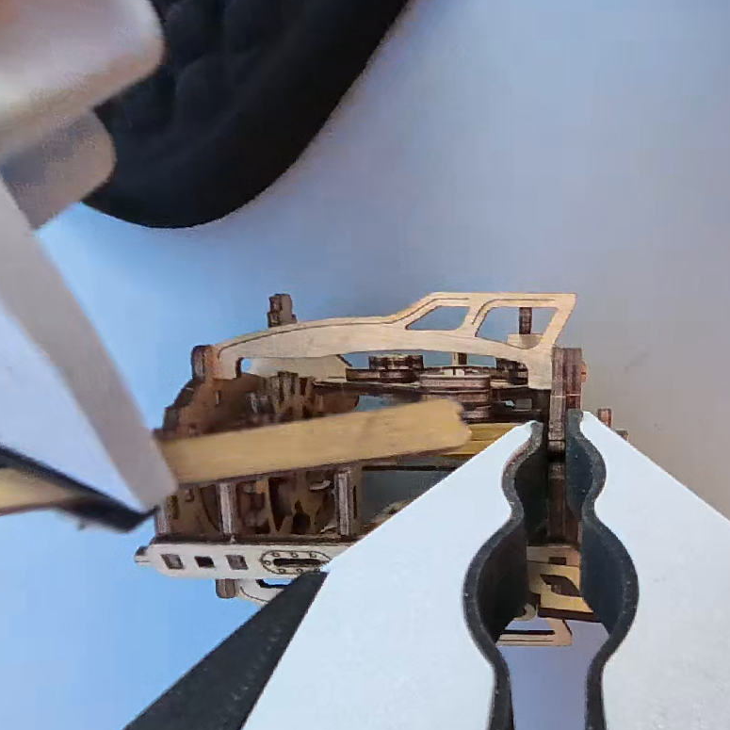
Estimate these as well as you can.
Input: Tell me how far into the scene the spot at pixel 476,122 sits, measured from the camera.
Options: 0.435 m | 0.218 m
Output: 0.218 m
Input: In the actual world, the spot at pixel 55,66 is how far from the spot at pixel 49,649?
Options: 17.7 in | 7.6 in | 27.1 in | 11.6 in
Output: 7.6 in
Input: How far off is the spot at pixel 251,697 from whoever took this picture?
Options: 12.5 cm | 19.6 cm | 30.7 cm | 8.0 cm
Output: 8.0 cm
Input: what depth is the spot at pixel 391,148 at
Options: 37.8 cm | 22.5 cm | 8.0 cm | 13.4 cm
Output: 22.5 cm
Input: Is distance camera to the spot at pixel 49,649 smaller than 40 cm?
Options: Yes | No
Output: Yes
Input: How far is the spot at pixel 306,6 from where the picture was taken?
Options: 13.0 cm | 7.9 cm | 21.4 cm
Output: 21.4 cm
